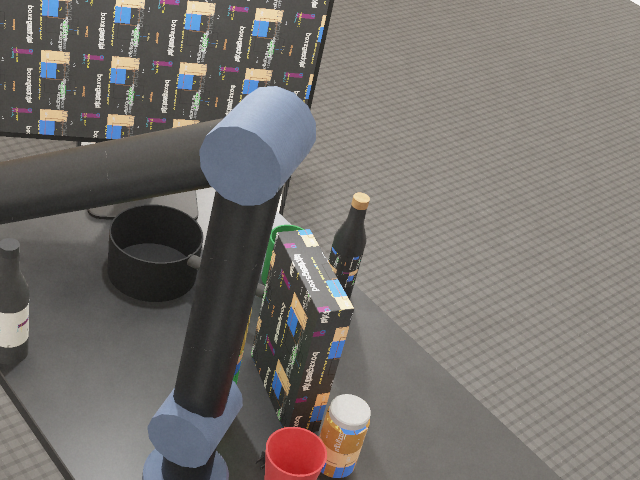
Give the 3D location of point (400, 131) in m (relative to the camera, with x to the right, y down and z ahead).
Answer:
(0.344, -0.463, 4.200)

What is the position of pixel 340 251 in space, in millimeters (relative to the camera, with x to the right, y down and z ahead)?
(38, 21, 1807)

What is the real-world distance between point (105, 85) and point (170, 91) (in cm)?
12.1

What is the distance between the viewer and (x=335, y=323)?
1458 millimetres

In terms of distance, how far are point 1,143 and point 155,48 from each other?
1.973 m

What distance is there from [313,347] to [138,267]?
41.8 centimetres

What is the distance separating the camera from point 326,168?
3.869 m

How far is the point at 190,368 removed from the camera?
1287 mm

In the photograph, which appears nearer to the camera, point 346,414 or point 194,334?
point 194,334

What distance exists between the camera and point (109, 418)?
1.559m

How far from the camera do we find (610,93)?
16.010 feet

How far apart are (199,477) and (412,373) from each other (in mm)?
496

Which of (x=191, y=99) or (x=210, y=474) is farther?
(x=191, y=99)

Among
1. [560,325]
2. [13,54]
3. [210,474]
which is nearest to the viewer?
[210,474]

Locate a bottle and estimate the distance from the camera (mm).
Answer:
(350, 244), 1793 mm

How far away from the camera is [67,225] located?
1.904m

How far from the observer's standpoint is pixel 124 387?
1.614m

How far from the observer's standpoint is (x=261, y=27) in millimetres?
1817

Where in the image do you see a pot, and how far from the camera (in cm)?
[155,244], 190.4 cm
